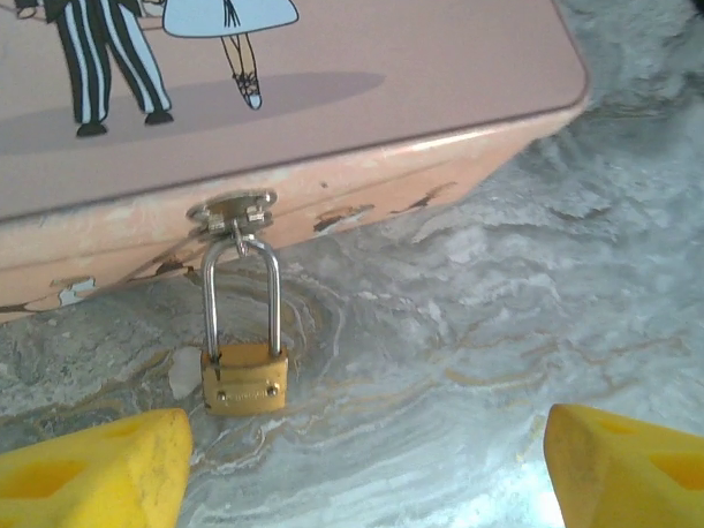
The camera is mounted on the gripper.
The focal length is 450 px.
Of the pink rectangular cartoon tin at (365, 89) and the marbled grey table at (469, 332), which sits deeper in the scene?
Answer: The marbled grey table
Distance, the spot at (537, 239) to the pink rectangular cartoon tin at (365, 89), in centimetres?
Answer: 14.3 cm
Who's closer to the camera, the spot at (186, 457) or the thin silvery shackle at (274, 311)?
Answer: The spot at (186, 457)
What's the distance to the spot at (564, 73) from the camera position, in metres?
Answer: 0.143 m
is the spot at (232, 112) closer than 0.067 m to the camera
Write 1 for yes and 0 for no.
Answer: 0
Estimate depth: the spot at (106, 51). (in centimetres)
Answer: 10.9 cm
